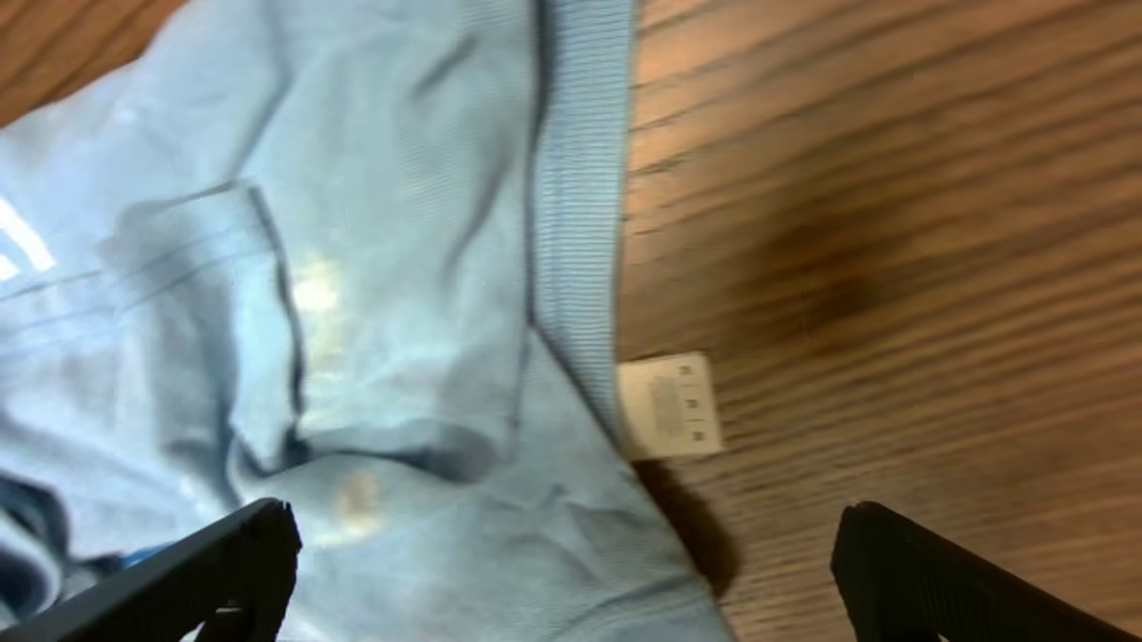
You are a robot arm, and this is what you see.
<question>How broad is the white label located at (664, 384)? I need it in centimetres.</question>
<answer>I'd estimate 2.2 centimetres.</answer>
<question>Looking at this photo, what's the depth of the cloth located at (311, 204)? I need it in centimetres.</question>
<answer>Its depth is about 13.4 centimetres.</answer>
<question>Camera-to-white label located at (664, 384) range? I need it in centimetres.</question>
<answer>It's roughly 14.3 centimetres from the lens.</answer>
